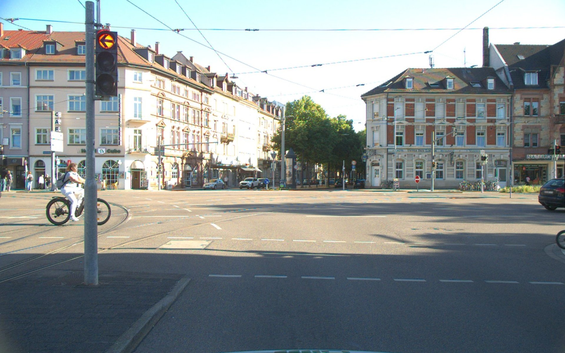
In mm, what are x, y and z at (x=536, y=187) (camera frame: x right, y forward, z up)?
(10729, 20442, -561)

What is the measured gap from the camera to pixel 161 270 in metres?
7.25

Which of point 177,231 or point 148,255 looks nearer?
point 148,255

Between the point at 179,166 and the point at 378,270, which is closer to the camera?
the point at 378,270

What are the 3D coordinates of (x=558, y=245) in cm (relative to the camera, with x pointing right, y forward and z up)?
(584, 1020, -147)

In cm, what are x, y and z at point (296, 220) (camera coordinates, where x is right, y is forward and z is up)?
(30, 1528, -142)

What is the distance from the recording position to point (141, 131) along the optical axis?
5823cm

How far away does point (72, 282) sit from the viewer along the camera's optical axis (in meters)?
6.27

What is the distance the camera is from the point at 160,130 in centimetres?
6161

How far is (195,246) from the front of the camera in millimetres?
9525

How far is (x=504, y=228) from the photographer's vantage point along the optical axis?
1380 centimetres

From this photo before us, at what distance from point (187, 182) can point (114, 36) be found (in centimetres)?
6466

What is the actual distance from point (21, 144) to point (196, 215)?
49651 millimetres

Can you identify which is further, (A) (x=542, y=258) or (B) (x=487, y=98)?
(B) (x=487, y=98)

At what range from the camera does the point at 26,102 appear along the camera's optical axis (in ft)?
187

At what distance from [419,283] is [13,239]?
872 cm

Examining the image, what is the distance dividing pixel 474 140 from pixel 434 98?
6.86 meters

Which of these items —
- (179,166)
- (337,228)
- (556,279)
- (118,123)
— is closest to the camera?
(556,279)

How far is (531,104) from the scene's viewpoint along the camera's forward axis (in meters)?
58.3

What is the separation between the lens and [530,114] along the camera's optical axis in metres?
58.5

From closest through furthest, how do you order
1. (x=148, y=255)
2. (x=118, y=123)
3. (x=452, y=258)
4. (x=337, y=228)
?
(x=148, y=255), (x=452, y=258), (x=337, y=228), (x=118, y=123)

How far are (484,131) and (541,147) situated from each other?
7.20 metres

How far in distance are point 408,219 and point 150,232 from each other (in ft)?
28.3
